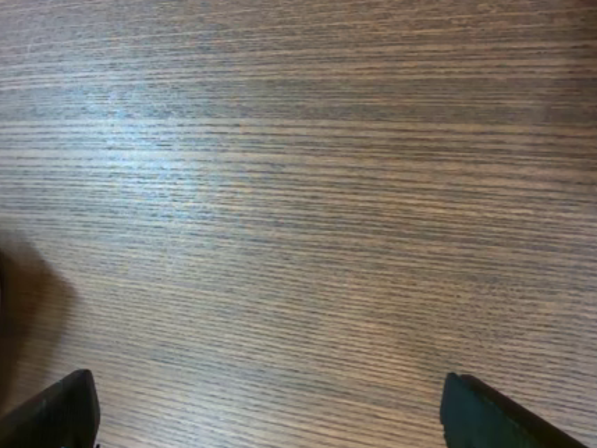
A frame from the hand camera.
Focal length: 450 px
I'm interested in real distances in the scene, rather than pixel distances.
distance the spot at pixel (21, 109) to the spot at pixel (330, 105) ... 13.8 centimeters
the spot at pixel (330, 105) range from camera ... 15.6 centimeters
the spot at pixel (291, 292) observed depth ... 16.7 centimeters
